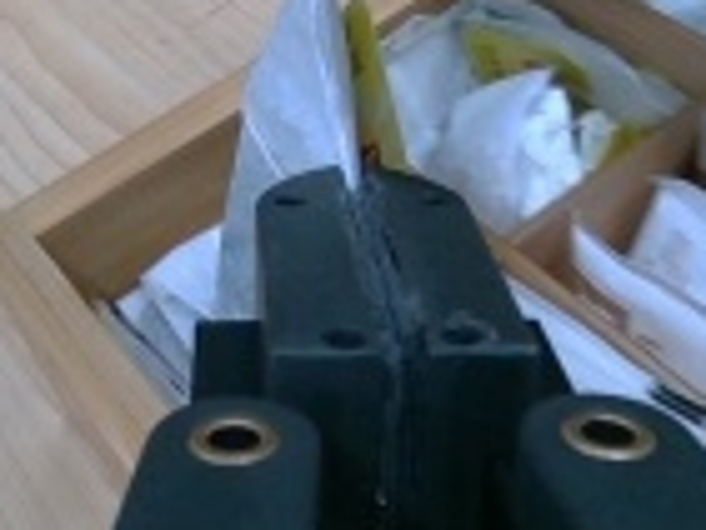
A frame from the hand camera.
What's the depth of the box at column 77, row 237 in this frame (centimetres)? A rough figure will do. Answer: It's about 23 centimetres away.
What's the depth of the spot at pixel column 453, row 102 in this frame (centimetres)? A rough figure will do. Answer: It's about 27 centimetres away.
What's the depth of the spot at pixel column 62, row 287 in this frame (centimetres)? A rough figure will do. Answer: It's about 22 centimetres away.
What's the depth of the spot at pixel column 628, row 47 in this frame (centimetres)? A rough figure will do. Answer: It's about 25 centimetres away.
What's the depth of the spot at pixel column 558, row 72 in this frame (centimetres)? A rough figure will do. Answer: It's about 24 centimetres away.
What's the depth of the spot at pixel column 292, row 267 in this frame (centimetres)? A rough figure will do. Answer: It's about 9 centimetres away.
